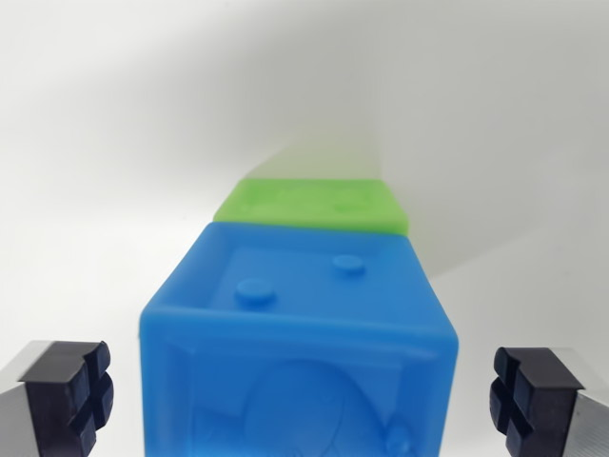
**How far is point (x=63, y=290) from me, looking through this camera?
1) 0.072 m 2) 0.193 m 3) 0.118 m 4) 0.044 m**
2) 0.193 m

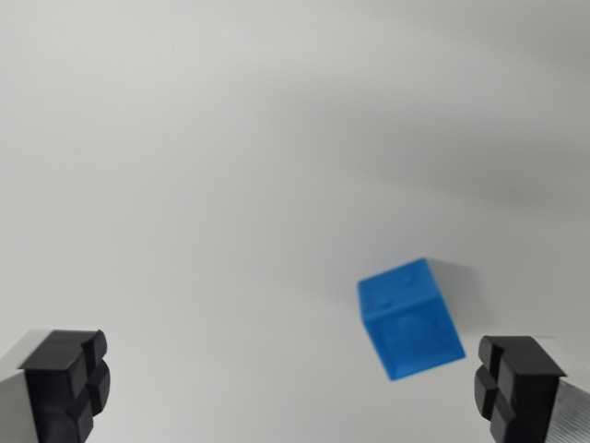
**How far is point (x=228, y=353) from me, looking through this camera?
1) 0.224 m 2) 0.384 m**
2) 0.384 m

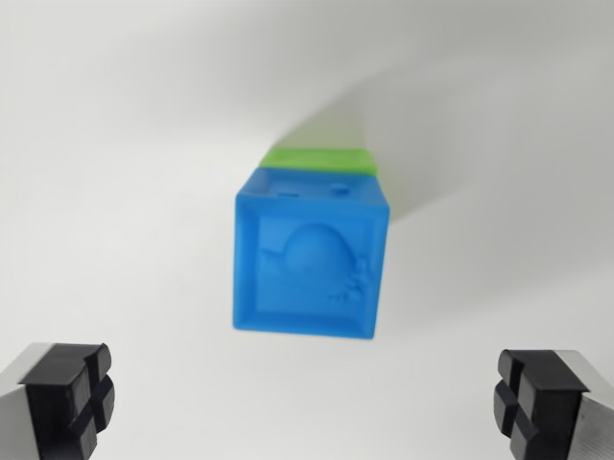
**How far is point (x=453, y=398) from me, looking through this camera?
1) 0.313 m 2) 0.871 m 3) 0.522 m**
1) 0.313 m

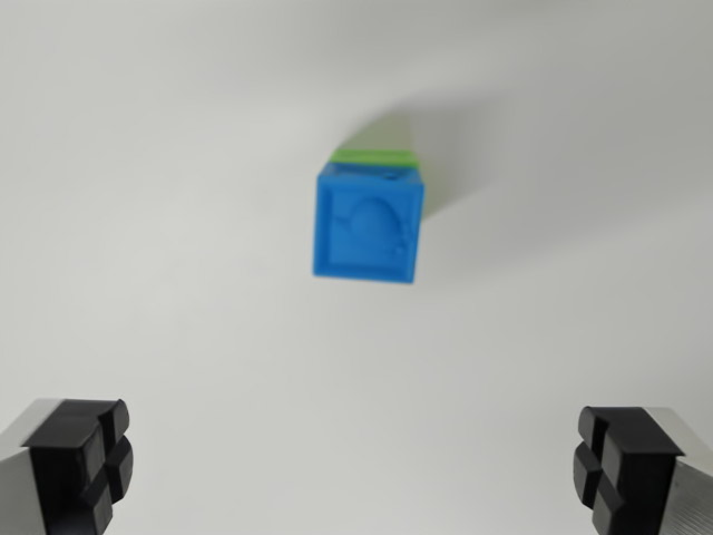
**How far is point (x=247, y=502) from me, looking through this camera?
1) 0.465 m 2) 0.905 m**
1) 0.465 m

